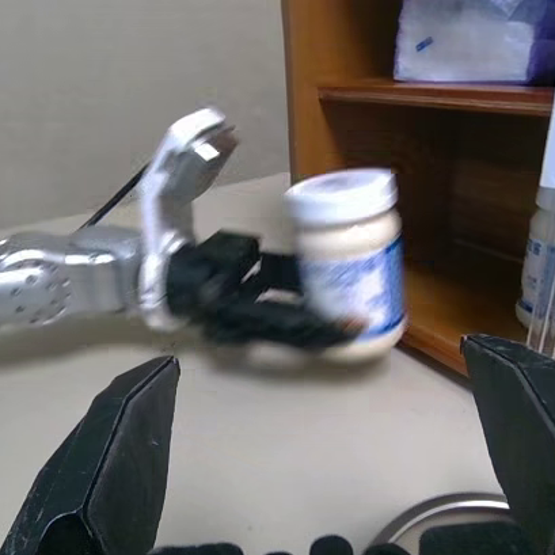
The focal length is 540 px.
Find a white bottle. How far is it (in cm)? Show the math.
Location: (343, 211)
Opposite edges: (300, 276), (401, 256)
Apparent size = √((401 - 300)² + (276 - 256)²) = 103 px
True size ≈ 5.5 cm
Distance from the camera = focal length × true size / apparent size = 540 × 5.5 / 103 = 28.8 cm
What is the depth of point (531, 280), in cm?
24.1
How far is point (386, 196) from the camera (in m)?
0.275
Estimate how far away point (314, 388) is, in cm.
30.5
